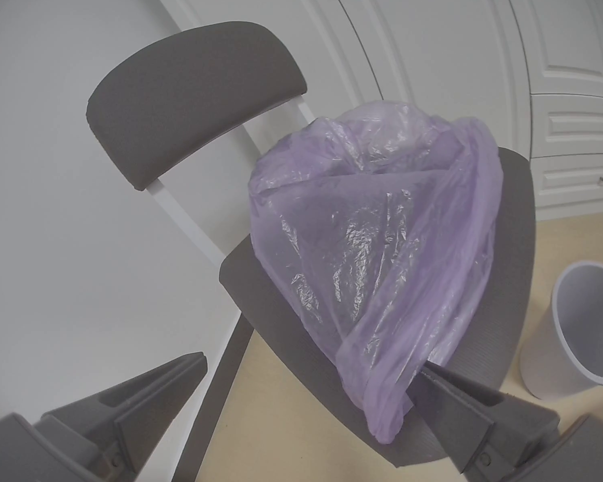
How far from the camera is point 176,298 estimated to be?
547 mm

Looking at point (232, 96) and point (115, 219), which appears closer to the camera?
point (232, 96)

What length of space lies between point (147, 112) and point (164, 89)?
0.046 metres

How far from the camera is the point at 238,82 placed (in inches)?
11.85

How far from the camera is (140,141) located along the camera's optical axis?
0.766 feet

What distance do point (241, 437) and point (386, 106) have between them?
86.8 cm

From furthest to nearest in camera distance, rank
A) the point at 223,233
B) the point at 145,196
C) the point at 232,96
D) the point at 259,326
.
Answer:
the point at 223,233
the point at 145,196
the point at 232,96
the point at 259,326

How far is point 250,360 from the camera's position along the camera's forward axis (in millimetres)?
666

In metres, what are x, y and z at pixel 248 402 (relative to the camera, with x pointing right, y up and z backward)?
(-0.169, -0.515, -0.544)

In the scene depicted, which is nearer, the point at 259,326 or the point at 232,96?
the point at 259,326

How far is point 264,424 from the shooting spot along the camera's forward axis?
1.538 feet

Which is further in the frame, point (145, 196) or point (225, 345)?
point (225, 345)

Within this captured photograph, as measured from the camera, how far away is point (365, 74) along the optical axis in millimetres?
419

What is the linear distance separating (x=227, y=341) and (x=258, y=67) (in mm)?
772

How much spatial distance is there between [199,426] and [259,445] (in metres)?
0.205

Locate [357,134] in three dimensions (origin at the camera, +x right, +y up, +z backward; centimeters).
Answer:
(7.7, 14.8, -26.8)

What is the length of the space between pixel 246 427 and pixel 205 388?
17.8cm

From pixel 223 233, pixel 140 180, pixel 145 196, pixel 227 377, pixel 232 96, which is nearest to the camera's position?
pixel 140 180

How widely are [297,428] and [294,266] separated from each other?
578 millimetres

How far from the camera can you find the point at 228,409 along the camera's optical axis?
1.789 feet

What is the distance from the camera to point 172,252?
1.849 ft

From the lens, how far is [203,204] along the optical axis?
68.8 centimetres

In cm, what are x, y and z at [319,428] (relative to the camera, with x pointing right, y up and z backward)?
(4.9, -47.9, -41.4)
